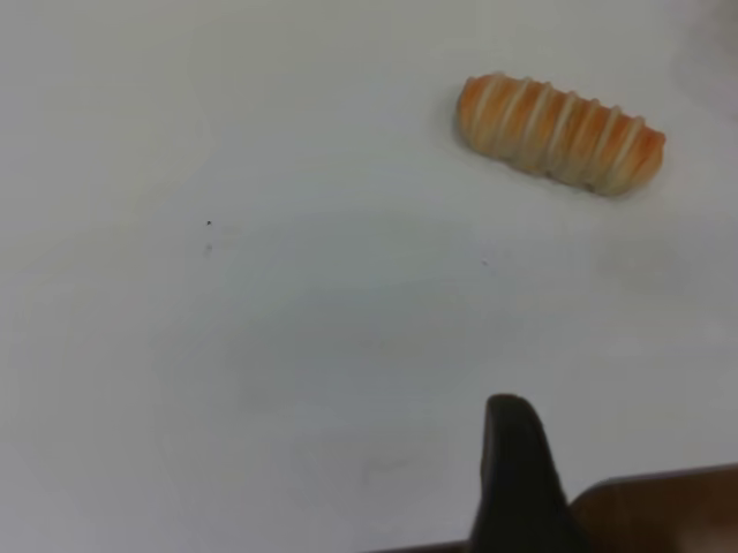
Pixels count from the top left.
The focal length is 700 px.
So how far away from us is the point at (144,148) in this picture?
Approximately 49.8 centimetres
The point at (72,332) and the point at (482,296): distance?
Approximately 24.8 centimetres
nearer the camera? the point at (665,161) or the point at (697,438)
The point at (697,438)
